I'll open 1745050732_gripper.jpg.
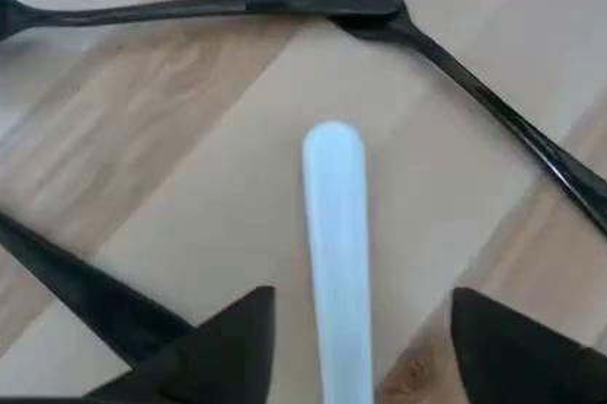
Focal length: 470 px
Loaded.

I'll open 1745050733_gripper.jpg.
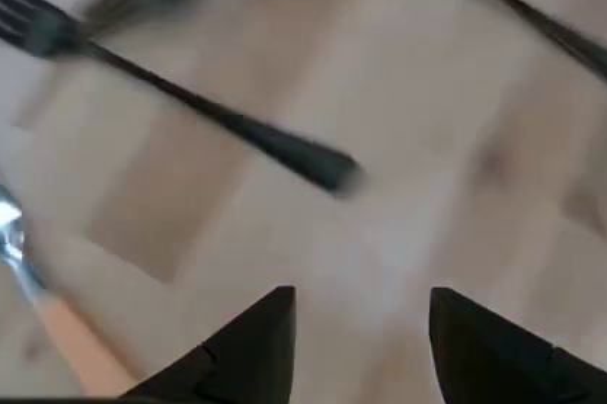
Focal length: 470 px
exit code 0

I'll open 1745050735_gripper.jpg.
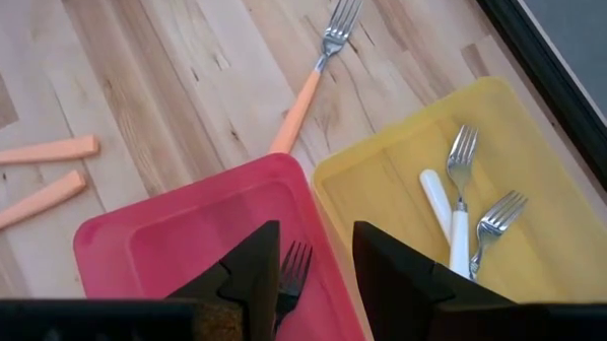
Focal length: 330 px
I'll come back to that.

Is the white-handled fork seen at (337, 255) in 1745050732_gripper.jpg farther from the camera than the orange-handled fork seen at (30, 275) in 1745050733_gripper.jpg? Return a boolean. False
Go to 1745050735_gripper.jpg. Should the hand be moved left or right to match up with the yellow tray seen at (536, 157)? Right.
